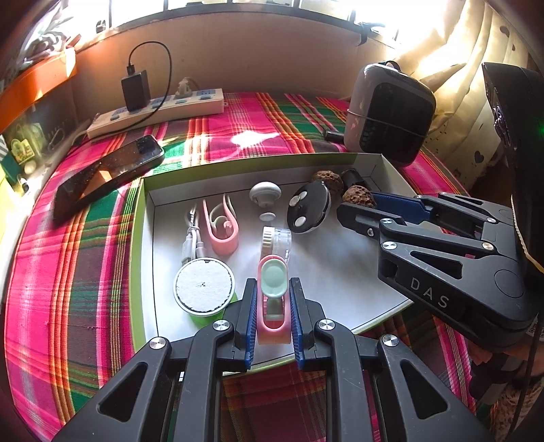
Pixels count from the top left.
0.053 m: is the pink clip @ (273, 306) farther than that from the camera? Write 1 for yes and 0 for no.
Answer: 1
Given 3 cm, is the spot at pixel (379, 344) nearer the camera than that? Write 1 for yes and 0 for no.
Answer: 0
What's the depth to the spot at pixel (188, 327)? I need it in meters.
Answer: 0.115 m
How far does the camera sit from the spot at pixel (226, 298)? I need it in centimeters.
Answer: 10.0 cm
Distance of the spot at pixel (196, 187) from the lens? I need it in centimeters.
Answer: 16.8 cm
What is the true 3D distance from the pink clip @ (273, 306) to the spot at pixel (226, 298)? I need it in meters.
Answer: 0.024 m
